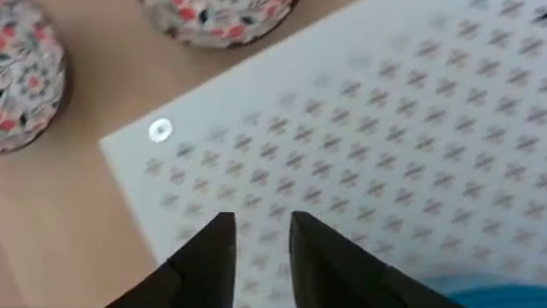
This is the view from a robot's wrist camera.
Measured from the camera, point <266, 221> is 17.6 cm away.
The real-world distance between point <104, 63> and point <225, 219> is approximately 29.6 cm.
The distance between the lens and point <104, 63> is 34.4 cm.
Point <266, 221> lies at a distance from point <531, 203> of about 10.2 cm.
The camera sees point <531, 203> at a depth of 17.0 cm.
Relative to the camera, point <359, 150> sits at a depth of 17.4 cm.
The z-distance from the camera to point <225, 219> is 9.8 cm.
